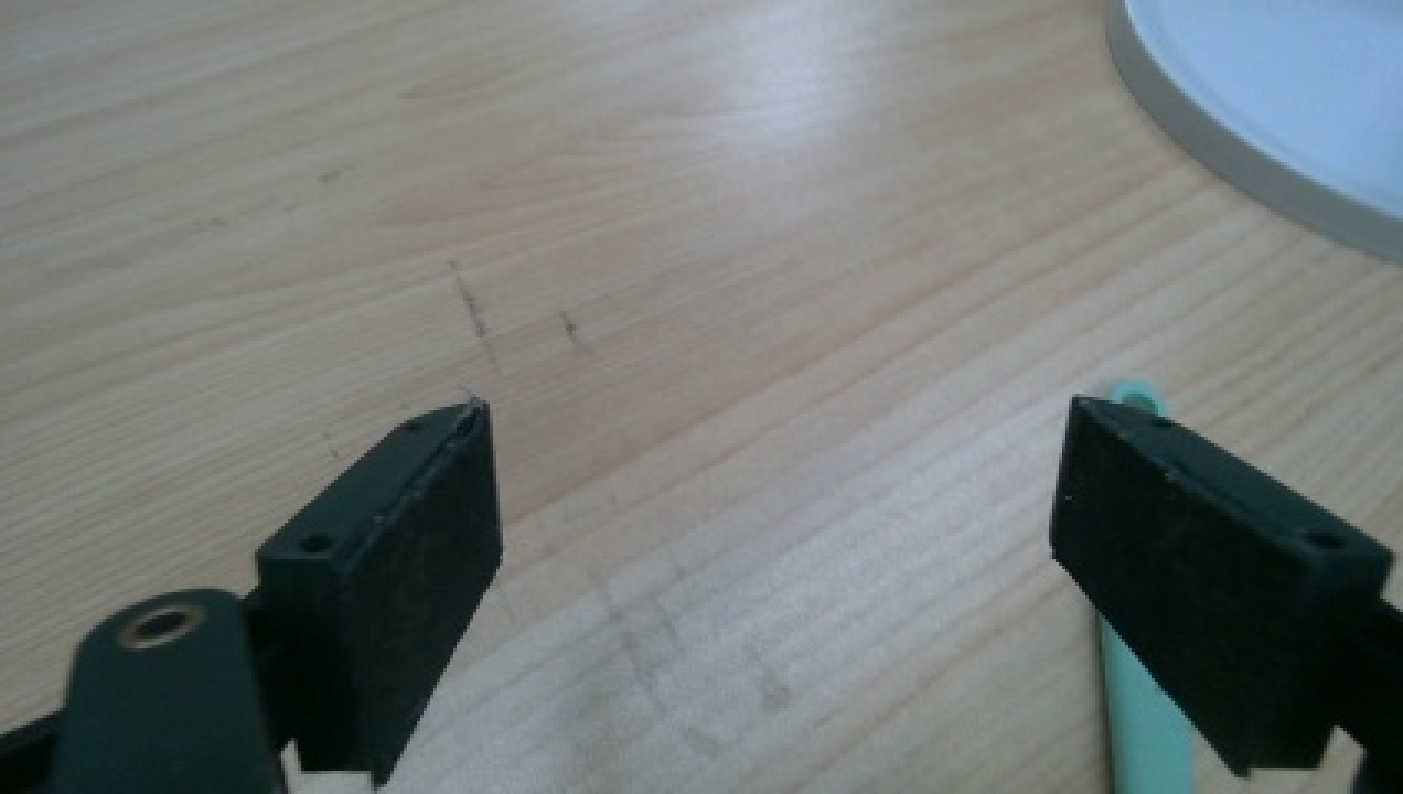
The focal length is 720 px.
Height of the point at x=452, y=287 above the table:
0 mm
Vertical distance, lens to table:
141 mm
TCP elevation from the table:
42 mm
